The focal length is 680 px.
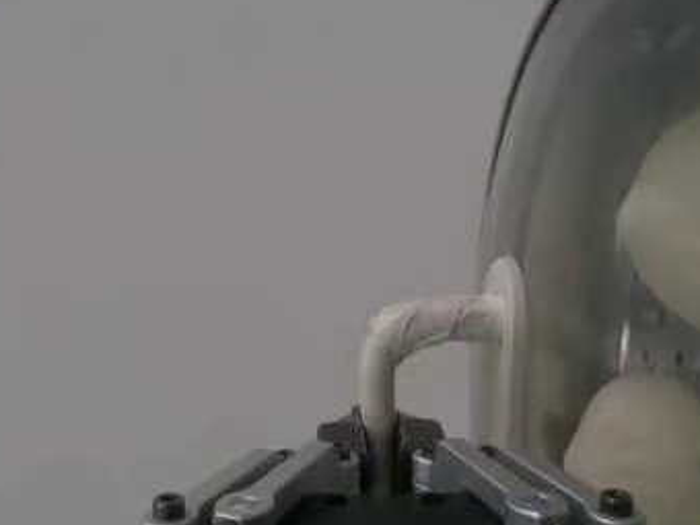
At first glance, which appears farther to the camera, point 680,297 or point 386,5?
point 386,5

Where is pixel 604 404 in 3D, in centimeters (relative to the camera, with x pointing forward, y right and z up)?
(27.6, 10.3, -5.8)

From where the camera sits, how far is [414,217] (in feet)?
1.718

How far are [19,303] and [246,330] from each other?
0.561ft

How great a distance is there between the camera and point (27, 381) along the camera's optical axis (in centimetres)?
50.5

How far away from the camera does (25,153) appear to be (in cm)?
49.9

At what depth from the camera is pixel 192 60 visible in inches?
20.01

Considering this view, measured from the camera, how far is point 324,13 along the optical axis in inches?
20.30

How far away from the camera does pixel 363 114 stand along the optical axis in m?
0.519

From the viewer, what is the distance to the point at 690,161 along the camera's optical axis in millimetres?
229

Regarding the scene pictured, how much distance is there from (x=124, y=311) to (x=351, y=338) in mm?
173

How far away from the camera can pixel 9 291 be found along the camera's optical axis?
501 mm

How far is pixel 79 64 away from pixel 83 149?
6.3 cm

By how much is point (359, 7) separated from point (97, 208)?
9.84 inches

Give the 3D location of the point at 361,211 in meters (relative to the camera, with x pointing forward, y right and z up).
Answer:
(0.521, 0.008, 0.039)

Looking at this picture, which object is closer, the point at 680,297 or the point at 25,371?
the point at 680,297

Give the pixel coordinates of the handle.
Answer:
(425, 326)
